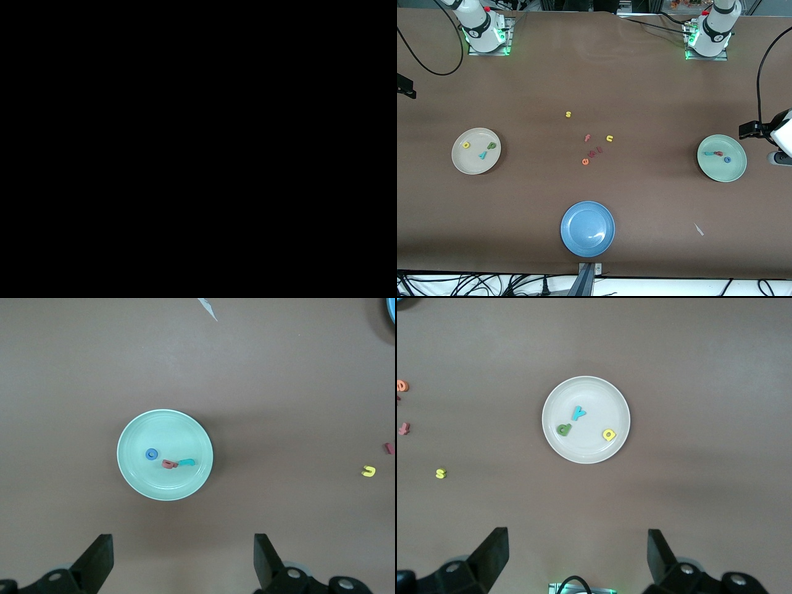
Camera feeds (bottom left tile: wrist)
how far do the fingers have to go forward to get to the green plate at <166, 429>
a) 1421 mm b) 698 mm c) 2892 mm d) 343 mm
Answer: d
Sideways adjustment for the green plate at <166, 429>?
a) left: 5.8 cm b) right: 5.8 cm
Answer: a
